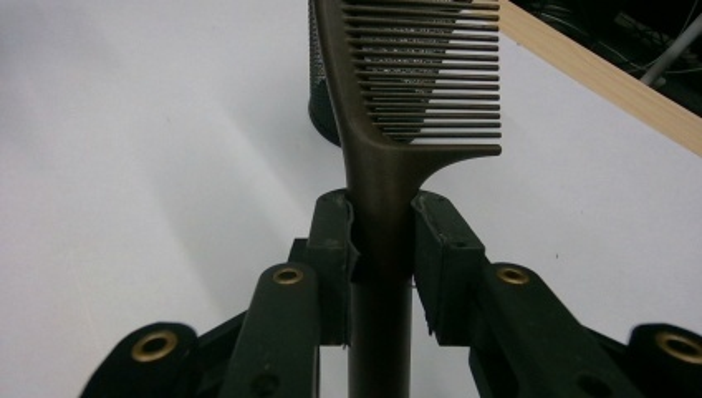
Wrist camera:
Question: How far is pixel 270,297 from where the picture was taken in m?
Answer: 0.063 m

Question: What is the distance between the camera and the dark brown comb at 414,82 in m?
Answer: 0.088 m

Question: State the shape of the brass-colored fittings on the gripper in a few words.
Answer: Round and ring-like

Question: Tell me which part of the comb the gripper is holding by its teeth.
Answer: The gripper is holding the comb by its handle, not its teeth.

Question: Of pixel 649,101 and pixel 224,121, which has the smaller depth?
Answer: Pixel 224,121

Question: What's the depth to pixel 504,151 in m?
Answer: 0.251 m

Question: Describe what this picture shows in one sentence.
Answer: A black two-fingered gripper holds a dark brown comb by its handle above a white tabletop, with a dark mesh object behind the comb.

